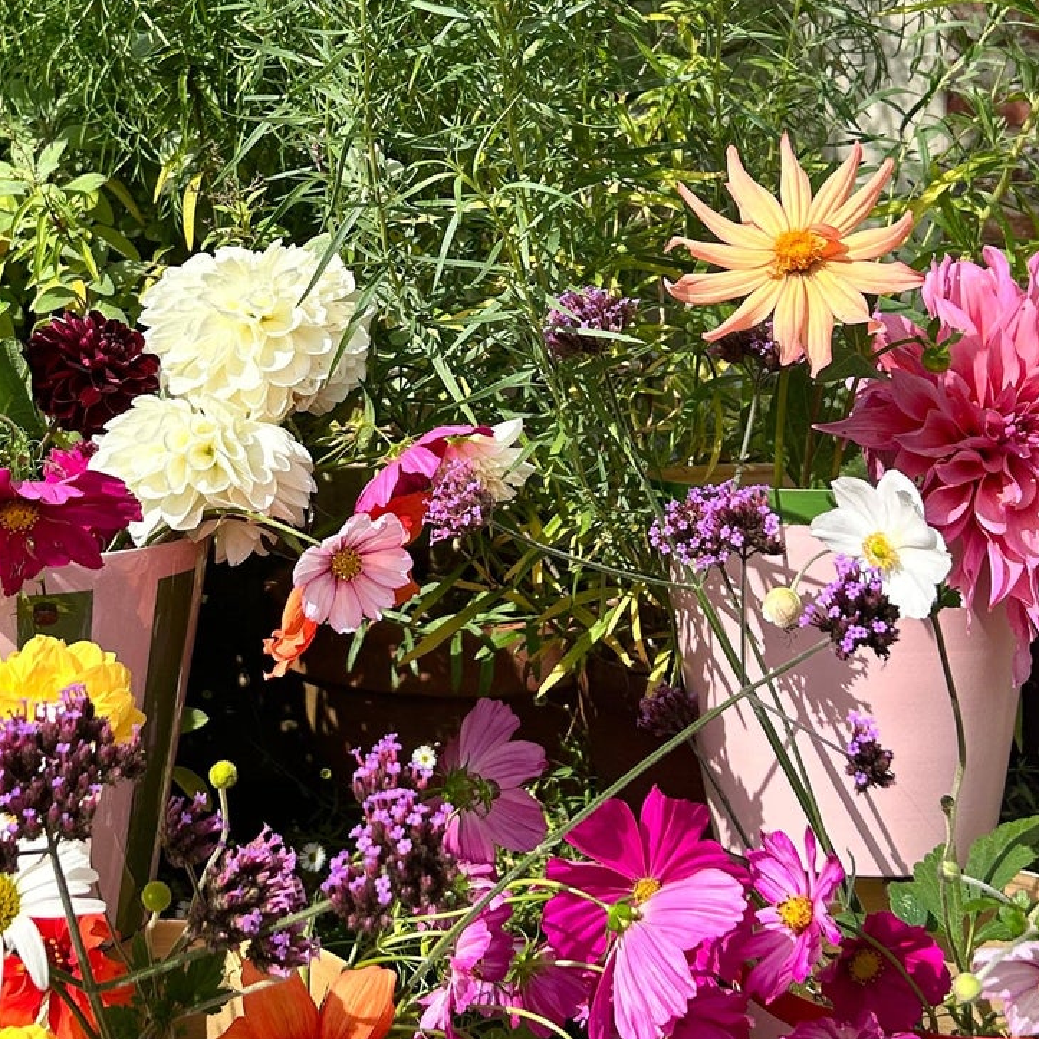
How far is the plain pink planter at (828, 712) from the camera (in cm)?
150.1
